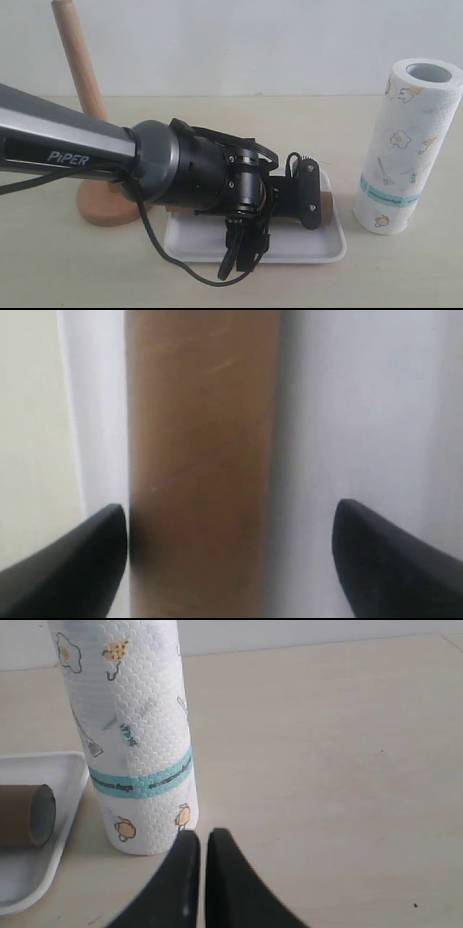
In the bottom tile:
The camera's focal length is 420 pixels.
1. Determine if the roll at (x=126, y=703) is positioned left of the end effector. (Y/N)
Y.
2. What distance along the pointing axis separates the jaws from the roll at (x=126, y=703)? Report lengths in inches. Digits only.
6.4
